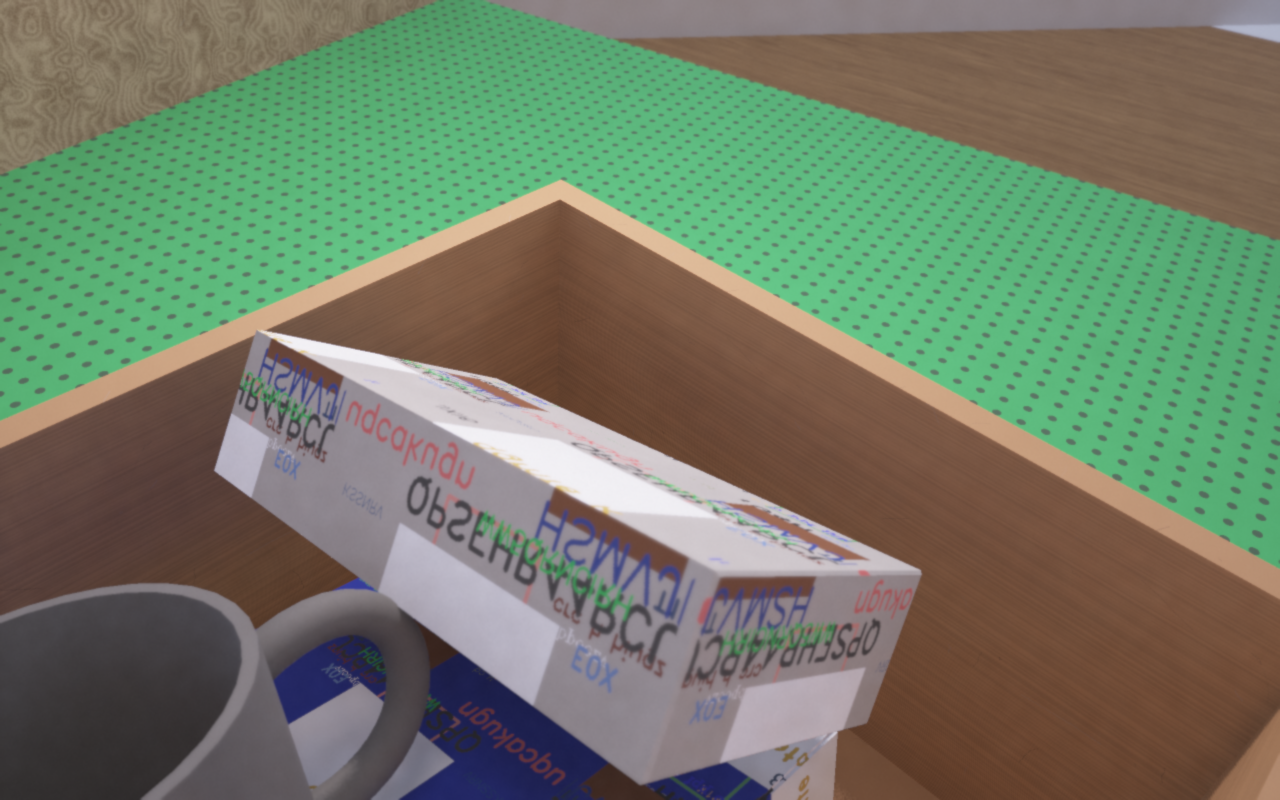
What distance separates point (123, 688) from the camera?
217 millimetres

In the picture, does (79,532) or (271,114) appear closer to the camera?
(79,532)

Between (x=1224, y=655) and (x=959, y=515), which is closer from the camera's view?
(x=1224, y=655)

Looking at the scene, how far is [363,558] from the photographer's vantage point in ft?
0.77

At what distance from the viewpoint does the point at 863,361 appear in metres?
0.32

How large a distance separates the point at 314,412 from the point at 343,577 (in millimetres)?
165

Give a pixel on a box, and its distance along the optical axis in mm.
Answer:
(570,556), 197 mm

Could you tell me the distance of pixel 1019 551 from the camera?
30.8 cm

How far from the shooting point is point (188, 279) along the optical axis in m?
0.62

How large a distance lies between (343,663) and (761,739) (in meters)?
0.15

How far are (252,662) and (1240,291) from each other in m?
0.71

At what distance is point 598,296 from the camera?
0.40 metres

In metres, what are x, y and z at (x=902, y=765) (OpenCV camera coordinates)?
(0.102, 0.142, 0.396)

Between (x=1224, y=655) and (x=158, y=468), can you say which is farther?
(x=158, y=468)

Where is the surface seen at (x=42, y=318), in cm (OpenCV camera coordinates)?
(-34.4, -4.7, 58.5)

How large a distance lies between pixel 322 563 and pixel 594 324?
0.14m

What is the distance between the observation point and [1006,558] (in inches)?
12.30

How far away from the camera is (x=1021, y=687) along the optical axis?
33.2cm
